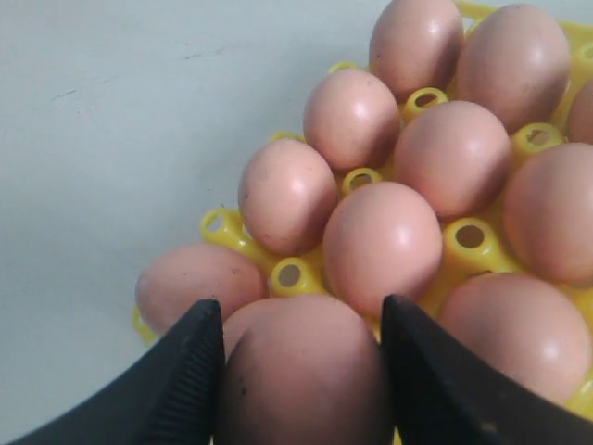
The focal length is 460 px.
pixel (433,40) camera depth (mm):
201
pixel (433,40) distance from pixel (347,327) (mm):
148
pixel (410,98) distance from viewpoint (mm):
207
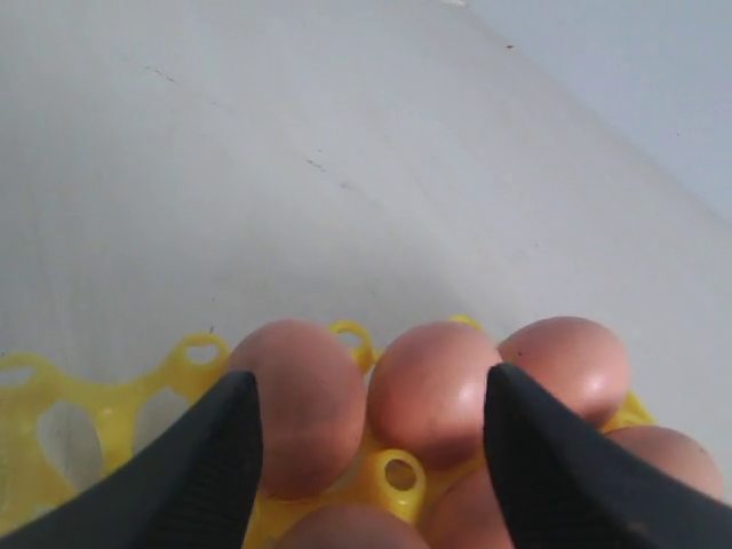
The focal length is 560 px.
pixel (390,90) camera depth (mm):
472
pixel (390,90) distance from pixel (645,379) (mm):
294
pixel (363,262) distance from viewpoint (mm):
299
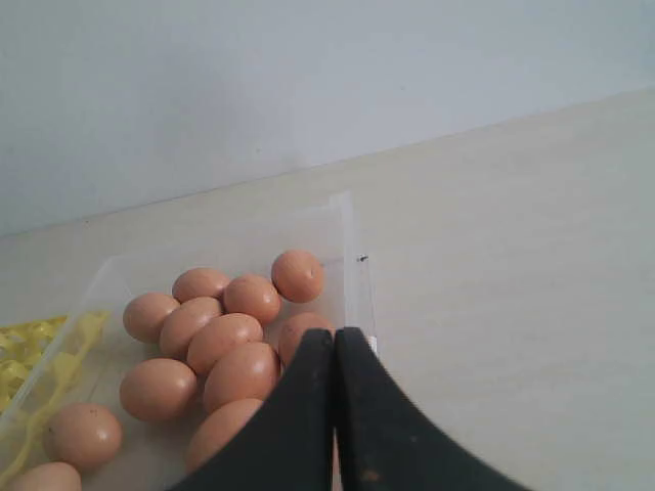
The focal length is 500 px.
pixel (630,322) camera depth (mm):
354
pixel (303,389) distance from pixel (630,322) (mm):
344
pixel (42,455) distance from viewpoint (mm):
347
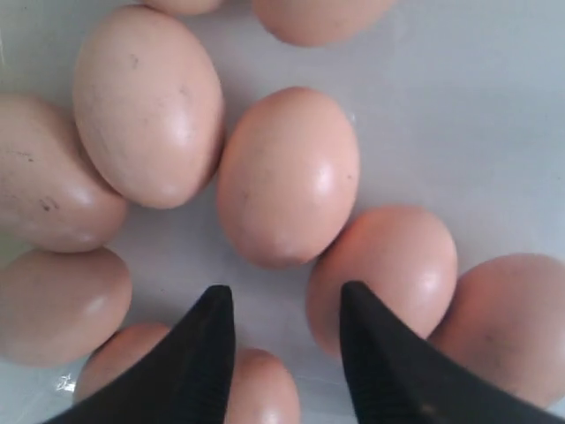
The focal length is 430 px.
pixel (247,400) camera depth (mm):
153
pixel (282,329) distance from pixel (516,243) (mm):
100
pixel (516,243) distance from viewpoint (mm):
164
